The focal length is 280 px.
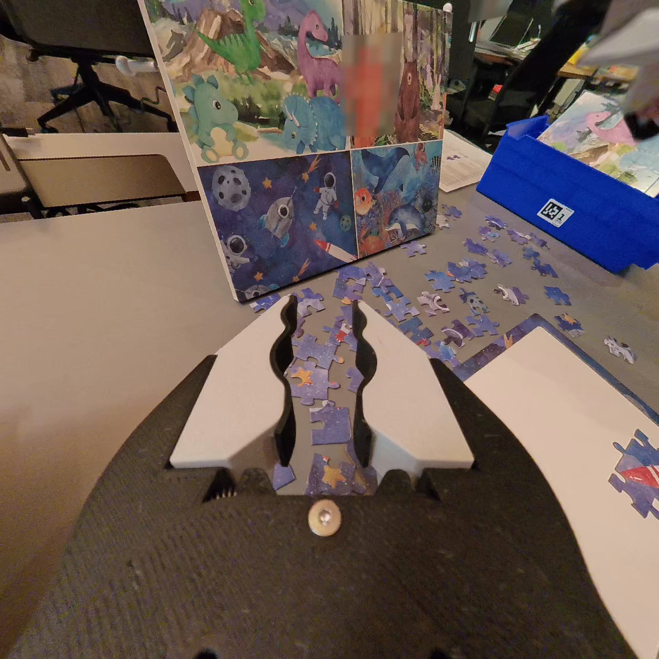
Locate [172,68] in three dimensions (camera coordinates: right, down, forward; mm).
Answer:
(-100, -166, 176)

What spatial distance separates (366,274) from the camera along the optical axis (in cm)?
33.5

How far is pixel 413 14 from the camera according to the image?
25.9cm

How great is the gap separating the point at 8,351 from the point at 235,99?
0.25 metres

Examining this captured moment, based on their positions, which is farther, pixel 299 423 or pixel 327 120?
pixel 327 120

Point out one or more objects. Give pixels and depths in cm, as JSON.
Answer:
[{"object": "grey table", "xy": [89, 321], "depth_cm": 23.1}, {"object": "picture-covered puzzle box", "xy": [285, 214], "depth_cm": 26.7}, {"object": "puzzle board", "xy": [552, 410], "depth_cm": 27.4}, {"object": "blue bin", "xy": [570, 199], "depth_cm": 43.3}]

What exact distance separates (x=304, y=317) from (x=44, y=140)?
423 mm

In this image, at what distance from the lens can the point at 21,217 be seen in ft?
0.94

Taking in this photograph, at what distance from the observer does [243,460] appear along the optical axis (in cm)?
6.4

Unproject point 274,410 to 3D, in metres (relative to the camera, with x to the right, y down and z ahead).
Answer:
(-0.015, 0.022, 0.075)

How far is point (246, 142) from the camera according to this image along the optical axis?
22.1 cm

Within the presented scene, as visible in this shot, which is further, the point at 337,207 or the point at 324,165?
the point at 337,207

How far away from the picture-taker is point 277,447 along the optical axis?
2.80 inches

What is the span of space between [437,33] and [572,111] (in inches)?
18.37

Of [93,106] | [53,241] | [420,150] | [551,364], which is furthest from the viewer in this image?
[93,106]

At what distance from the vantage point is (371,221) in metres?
0.34

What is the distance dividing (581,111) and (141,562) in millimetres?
854

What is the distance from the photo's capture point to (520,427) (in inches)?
10.04
